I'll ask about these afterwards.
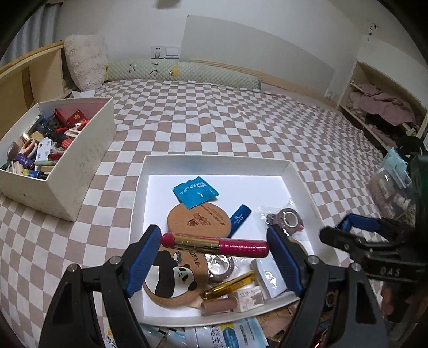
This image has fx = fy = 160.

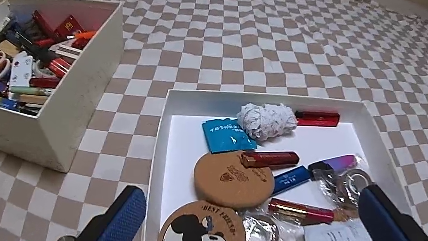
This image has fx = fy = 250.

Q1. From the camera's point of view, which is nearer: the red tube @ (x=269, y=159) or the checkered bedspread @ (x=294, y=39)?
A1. In this photo, of the red tube @ (x=269, y=159) and the checkered bedspread @ (x=294, y=39), the one closer to the camera is the red tube.

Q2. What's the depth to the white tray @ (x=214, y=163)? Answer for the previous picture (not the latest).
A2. The camera is separated from the white tray @ (x=214, y=163) by 32.5 centimetres.

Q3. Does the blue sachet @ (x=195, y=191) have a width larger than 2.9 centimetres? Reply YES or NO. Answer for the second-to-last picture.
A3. YES

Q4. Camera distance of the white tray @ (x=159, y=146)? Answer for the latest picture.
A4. From the lens, the white tray @ (x=159, y=146) is about 29.2 centimetres away.

